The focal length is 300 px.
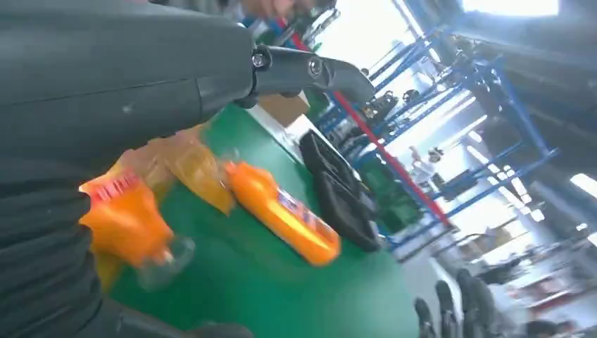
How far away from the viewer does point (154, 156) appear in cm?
42.6

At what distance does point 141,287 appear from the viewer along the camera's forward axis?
29.9 cm

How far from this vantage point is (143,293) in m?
0.298
